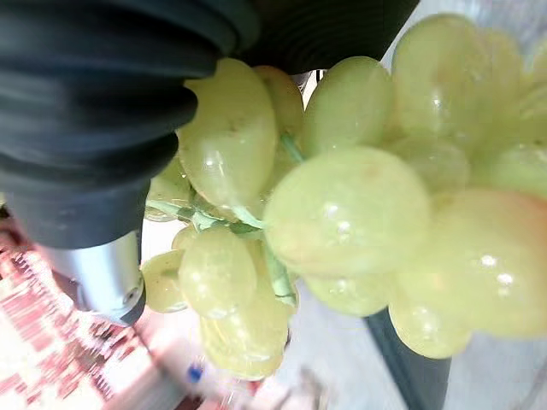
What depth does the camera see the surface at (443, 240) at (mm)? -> Approximately 64 millimeters
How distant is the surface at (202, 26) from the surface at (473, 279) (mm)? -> Approximately 76 millimeters
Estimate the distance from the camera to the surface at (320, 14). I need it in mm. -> Approximately 70 millimeters
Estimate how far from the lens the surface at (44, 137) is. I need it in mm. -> Approximately 45 millimeters
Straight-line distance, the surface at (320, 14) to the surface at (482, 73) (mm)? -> Approximately 42 millimeters
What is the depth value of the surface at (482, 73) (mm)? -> Approximately 64 millimeters
